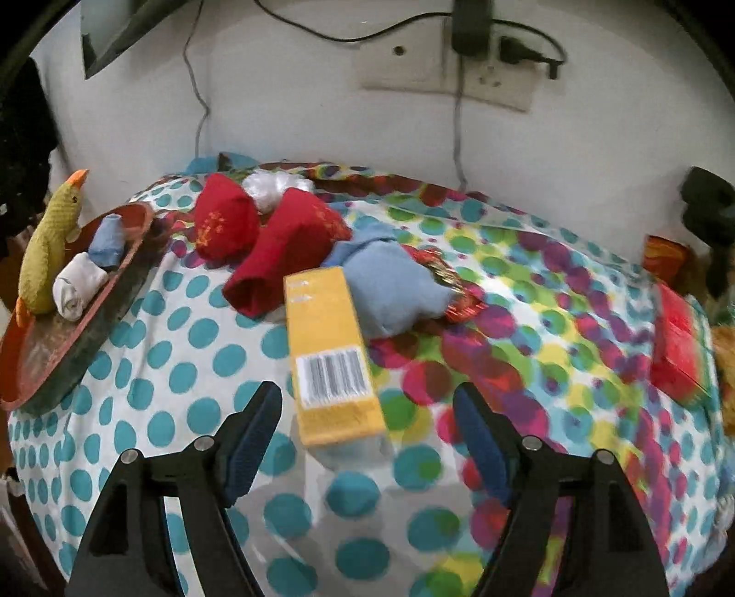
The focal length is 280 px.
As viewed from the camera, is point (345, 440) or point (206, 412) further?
point (206, 412)

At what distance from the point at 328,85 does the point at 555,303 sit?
1.011 feet

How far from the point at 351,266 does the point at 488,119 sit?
20.8 cm

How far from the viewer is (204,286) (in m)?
0.20

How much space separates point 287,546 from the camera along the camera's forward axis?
0.09 m

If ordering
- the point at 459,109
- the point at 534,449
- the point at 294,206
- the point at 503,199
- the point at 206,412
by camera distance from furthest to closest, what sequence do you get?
the point at 503,199, the point at 459,109, the point at 294,206, the point at 206,412, the point at 534,449

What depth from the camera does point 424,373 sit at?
15.5 centimetres

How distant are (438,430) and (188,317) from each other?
0.19m

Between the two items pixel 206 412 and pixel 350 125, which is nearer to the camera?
pixel 206 412

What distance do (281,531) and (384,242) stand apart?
0.17 metres

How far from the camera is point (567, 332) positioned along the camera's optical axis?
169 mm

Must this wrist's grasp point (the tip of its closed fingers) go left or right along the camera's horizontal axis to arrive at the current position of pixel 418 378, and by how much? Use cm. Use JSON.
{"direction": "right", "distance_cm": 2.6}

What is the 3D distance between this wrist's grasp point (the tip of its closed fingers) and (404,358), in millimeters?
39

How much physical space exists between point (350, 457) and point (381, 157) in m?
0.29

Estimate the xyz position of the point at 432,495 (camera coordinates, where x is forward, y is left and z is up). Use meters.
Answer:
(0.111, -0.030, -0.086)

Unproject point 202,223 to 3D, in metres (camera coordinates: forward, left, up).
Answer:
(0.199, 0.139, 0.074)

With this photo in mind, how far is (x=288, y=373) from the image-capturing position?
0.15 metres

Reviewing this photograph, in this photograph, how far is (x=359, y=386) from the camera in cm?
9.9

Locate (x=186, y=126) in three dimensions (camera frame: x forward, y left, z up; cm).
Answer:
(32.0, 30.1, 30.6)

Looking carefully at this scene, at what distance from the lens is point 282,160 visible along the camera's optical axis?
325 mm

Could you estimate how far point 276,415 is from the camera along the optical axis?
0.338ft

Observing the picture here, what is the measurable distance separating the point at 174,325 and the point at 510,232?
0.29 metres

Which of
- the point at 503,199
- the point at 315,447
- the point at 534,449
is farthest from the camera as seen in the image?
the point at 503,199

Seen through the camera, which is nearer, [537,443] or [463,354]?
[537,443]

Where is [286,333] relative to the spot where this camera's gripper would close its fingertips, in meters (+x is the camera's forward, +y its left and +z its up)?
(0.043, 0.053, 0.023)

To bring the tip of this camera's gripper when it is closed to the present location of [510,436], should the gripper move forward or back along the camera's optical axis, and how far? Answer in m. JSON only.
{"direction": "back", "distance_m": 0.055}

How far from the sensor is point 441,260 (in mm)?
197
